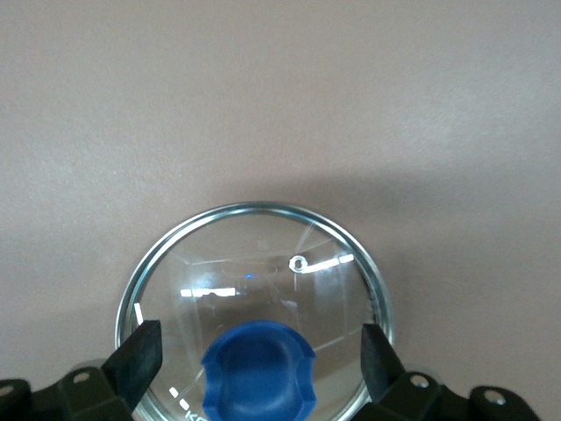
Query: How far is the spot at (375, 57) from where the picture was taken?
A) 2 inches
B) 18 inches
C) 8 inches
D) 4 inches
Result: C
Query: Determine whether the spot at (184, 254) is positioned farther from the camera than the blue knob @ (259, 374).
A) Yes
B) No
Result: A
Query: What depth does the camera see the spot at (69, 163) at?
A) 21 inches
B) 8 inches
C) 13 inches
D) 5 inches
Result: B
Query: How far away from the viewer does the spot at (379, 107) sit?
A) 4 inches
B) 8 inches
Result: B
